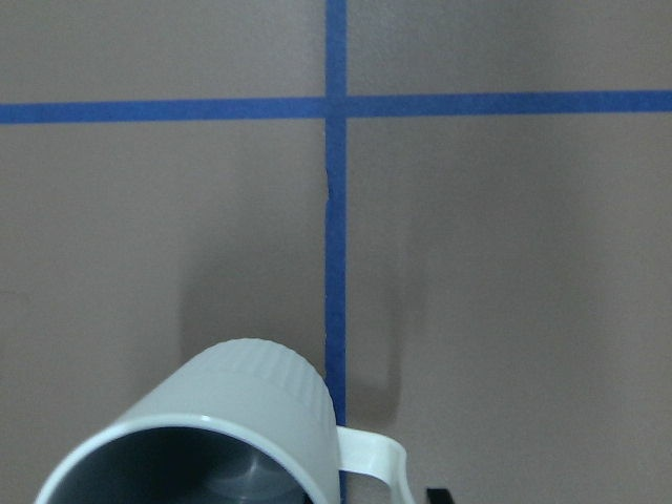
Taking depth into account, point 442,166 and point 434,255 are 4.3cm apart.
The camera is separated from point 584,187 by 22.6cm.
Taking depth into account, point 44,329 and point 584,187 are 27.2cm apart.
